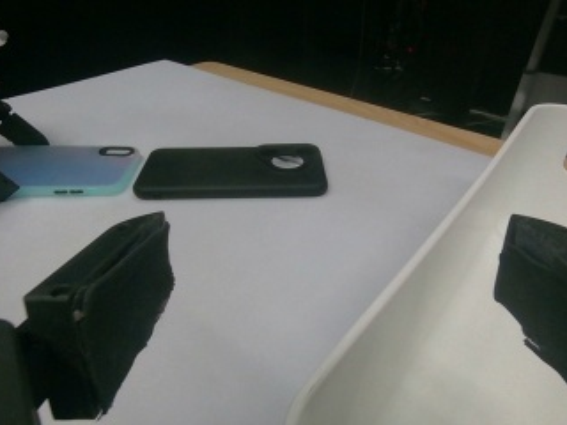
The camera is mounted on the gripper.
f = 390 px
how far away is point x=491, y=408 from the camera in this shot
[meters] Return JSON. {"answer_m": 0.181}
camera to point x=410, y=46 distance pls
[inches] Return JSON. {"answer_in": 72.9}
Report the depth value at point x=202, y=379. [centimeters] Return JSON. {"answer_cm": 19.5}
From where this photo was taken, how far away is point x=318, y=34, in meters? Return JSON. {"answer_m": 1.477}
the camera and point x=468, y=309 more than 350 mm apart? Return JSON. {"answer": false}
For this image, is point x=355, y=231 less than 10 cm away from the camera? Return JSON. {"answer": false}
